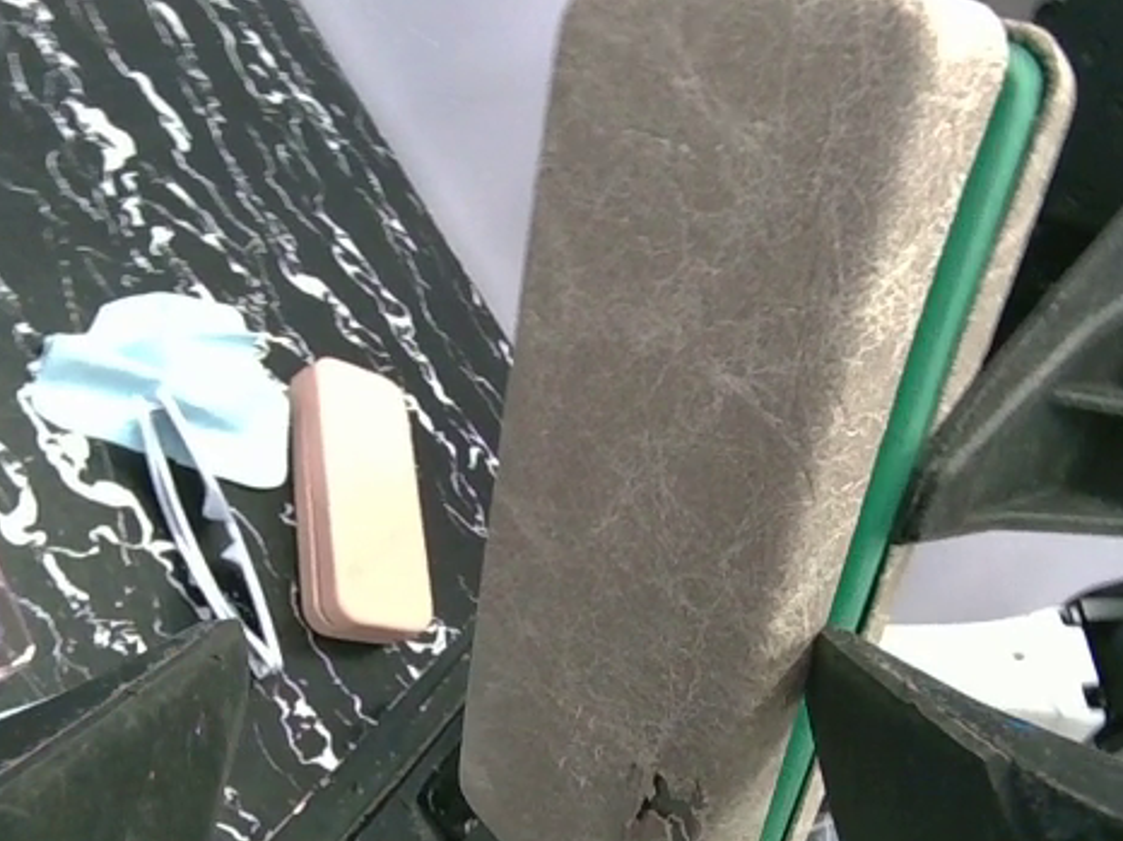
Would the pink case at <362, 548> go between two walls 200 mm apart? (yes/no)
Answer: yes
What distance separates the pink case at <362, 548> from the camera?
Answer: 510 mm
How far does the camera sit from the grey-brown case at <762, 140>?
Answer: 118 mm
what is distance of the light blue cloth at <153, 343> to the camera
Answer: 478 mm
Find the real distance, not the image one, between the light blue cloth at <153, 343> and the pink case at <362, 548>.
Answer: 149 mm
